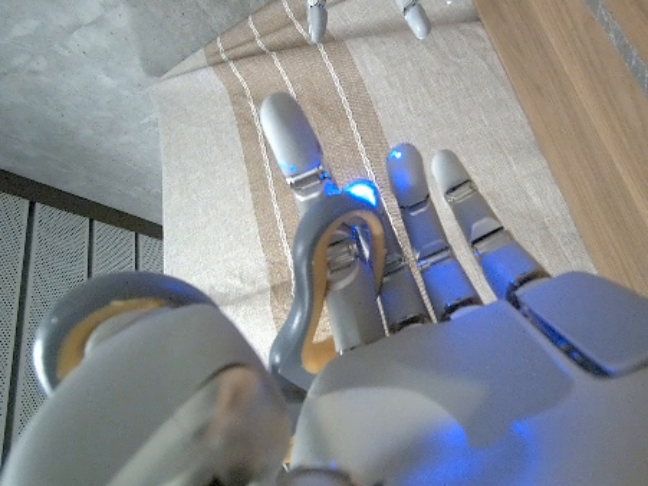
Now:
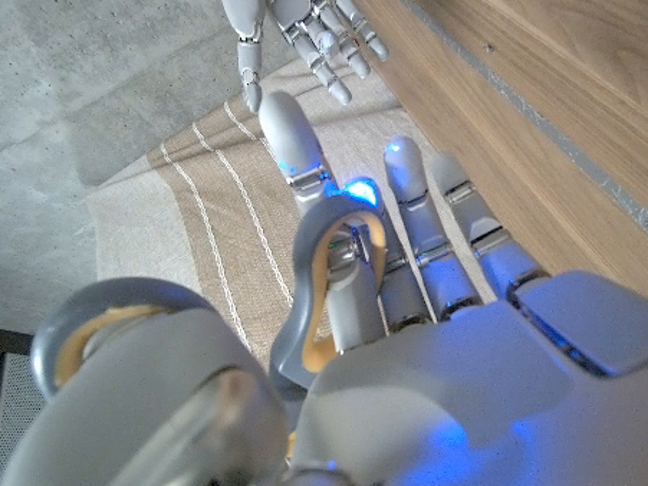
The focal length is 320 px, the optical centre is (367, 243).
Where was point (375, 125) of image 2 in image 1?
[445, 42]
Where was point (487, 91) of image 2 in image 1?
[592, 29]
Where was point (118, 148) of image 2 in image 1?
[176, 39]
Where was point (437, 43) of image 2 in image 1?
out of view
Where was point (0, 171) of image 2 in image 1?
[73, 53]
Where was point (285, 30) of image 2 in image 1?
out of view
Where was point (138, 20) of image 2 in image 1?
out of view
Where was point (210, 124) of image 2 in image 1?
[266, 19]
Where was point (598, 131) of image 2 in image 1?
out of view
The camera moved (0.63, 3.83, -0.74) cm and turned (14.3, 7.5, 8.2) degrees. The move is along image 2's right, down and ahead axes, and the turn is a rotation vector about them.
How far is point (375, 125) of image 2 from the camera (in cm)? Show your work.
In image 1: (445, 42)
Lens distortion: small, but non-square pixels can throw off triangulation
Depth ≈ 74.7 cm
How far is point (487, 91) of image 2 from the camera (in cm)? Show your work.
In image 1: (592, 29)
Lens distortion: small, but non-square pixels can throw off triangulation
Depth ≈ 40.9 cm
